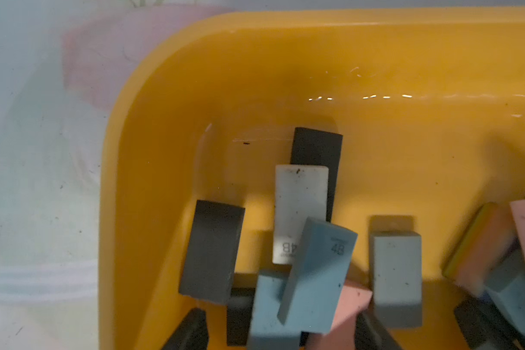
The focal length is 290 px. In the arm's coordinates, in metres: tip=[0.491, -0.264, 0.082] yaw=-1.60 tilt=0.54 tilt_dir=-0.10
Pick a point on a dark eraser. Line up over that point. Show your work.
Dark eraser: at (317, 145)
Where the gripper would land: (279, 263)
Gap right in the picture ≈ 0.020 m
Gap up in the picture ≈ 0.052 m
Picture right, in the arm's axes = (cos(yaw), sin(yaw)) = (cos(-1.60), sin(-1.60)) = (-0.029, -1.000)
Picture up, in the arm's axes = (-sin(yaw), cos(yaw)) = (1.000, -0.029)
Move = gap right × picture right + gap up × picture up = 0.020 × (-0.029, -1.000) + 0.052 × (1.000, -0.029) = (0.051, -0.022) m
Goal = tip + move = (0.491, -0.264) + (0.051, -0.022) = (0.542, -0.286) m
Distance to move = √(0.051² + (-0.022)²) = 0.056 m
Lined up before the move (within 0.02 m)? 0.056 ≥ 0.02, so no
